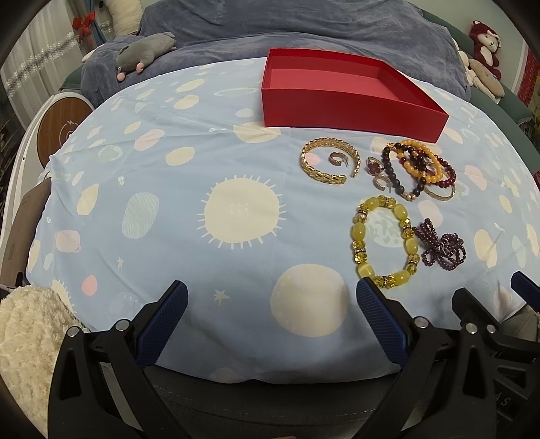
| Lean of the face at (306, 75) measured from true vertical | 88° |
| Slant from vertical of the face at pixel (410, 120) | 1° |
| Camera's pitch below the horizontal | 58° |
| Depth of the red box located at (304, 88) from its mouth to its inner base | 5 cm |
